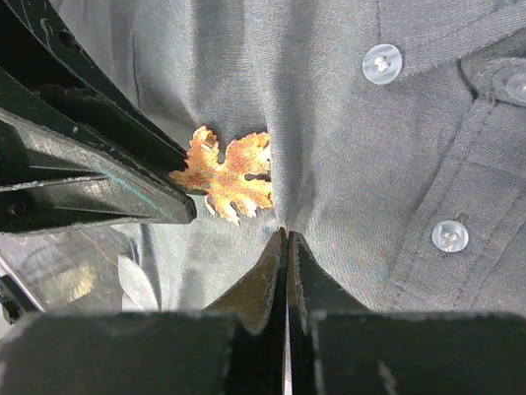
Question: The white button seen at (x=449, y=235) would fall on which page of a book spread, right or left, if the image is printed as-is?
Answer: right

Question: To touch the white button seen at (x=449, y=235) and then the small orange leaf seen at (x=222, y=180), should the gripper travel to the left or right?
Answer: left

